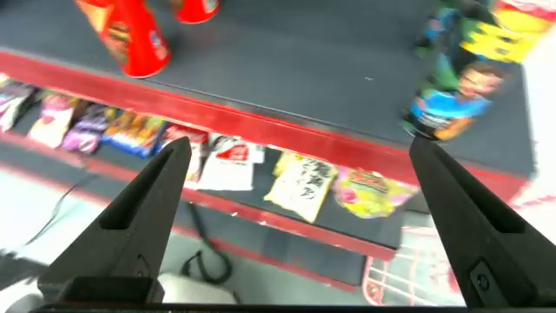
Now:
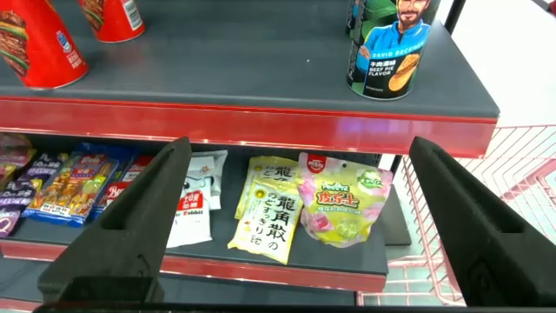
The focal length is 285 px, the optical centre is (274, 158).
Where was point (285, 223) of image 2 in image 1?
[317, 187]
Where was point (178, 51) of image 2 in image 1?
[248, 45]
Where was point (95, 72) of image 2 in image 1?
[175, 62]
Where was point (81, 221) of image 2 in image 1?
[146, 153]
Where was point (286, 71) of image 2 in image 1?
[345, 90]
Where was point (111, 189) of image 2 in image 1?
[170, 129]
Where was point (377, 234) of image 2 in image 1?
[398, 214]
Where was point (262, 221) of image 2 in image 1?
[298, 182]
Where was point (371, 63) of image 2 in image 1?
[425, 115]
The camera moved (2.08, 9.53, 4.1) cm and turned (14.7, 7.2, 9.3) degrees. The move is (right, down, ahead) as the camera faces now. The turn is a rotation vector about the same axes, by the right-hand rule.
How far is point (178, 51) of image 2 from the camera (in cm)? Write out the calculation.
Match in image 1: (248, 45)
Lens distortion: small
Without the rotation = (248, 45) rotated by (-14.7, -7.2, -9.3) degrees = (202, 130)
Parallax in y = 130 - 51 = 79 px
Pixels from centre = 130 - 158 = -28 px
Depth = (focal length * move down - pixels from centre * move ahead) / parallax = (285 * 9.53 - (-28) * 4.1) / 79 = (2716.05 - (-114.8)) / 79 = 2830.85 / 79 = 35.8 cm
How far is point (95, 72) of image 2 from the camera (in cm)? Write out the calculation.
Match in image 1: (175, 62)
Lens distortion: small
Without the rotation = (175, 62) rotated by (-14.7, -7.2, -9.3) degrees = (130, 155)
Parallax in y = 155 - 72 = 83 px
Pixels from centre = 155 - 158 = -3 px
Depth = (focal length * move down - pixels from centre * move ahead) / parallax = (285 * 9.53 - (-3) * 4.1) / 83 = (2716.05 - (-12.3)) / 83 = 2728.35 / 83 = 32.9 cm
